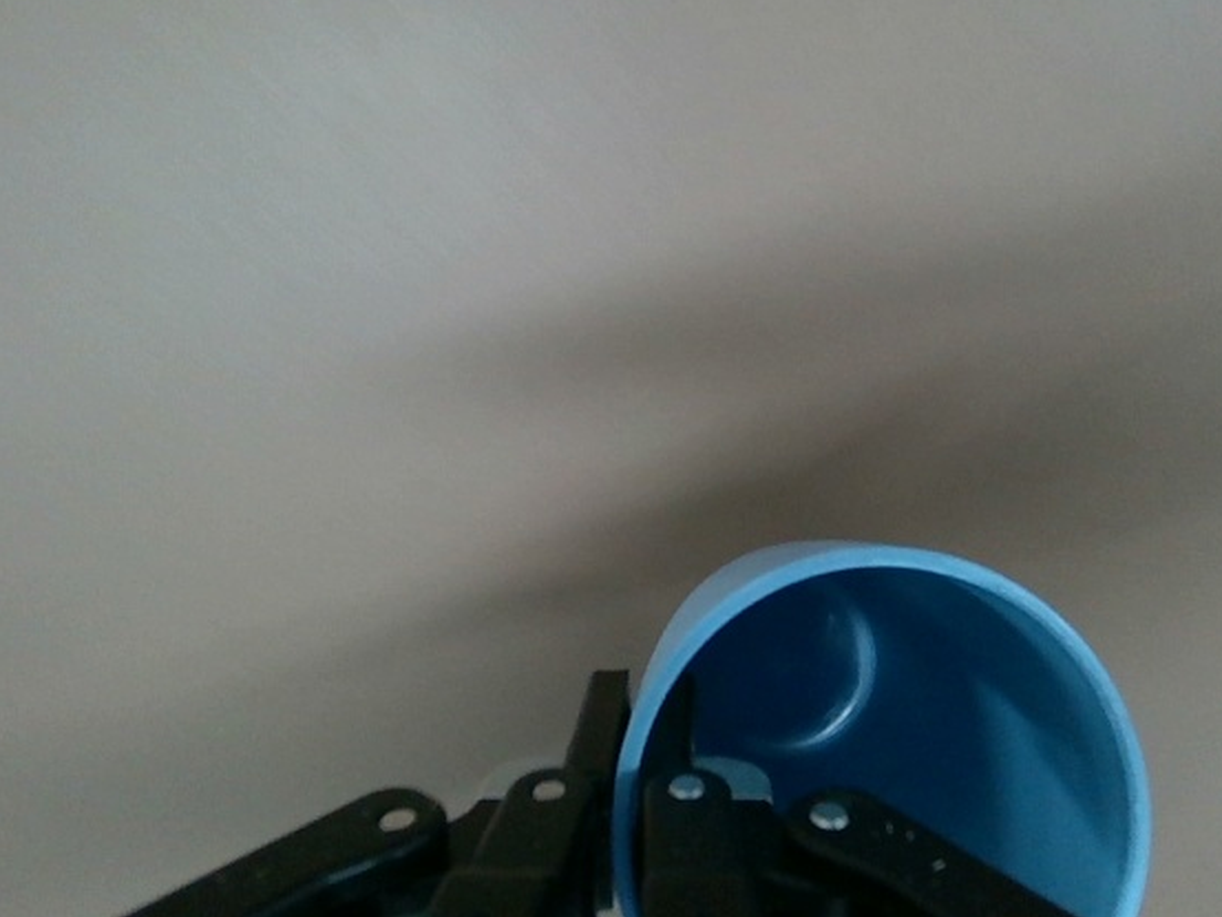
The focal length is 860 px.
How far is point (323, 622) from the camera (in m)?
0.295
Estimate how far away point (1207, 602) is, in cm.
33.1
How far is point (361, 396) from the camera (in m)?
0.280
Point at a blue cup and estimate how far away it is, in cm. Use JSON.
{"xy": [898, 675], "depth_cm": 20.4}
